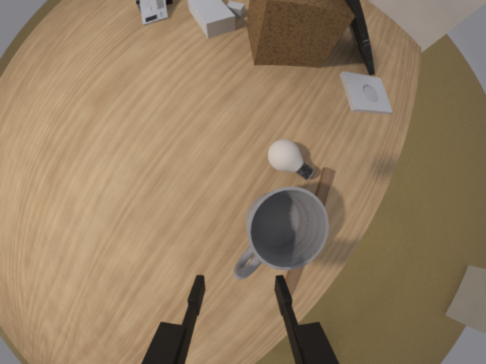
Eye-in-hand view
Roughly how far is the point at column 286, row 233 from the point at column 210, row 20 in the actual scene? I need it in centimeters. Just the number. 32.0
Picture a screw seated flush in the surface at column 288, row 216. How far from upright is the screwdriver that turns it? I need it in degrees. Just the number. 0
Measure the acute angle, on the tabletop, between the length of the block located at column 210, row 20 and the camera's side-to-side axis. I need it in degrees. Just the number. 64
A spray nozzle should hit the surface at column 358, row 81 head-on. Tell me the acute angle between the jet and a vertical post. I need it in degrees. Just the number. 0
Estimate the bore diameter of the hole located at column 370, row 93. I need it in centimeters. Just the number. 3.4
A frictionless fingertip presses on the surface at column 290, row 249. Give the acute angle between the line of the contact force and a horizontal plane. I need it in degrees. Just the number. 3
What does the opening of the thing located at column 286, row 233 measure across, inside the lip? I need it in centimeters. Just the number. 7.1
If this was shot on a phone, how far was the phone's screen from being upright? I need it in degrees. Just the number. 85
